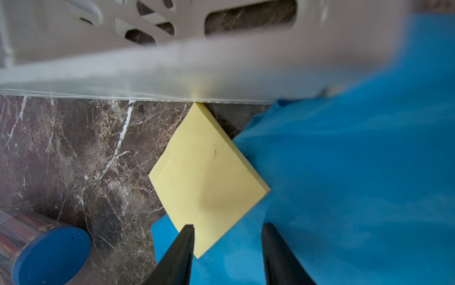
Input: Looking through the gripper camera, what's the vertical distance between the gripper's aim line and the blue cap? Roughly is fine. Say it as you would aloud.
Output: Five inches down
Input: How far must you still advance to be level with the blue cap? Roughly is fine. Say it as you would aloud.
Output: Two inches
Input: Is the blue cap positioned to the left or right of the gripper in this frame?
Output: Left
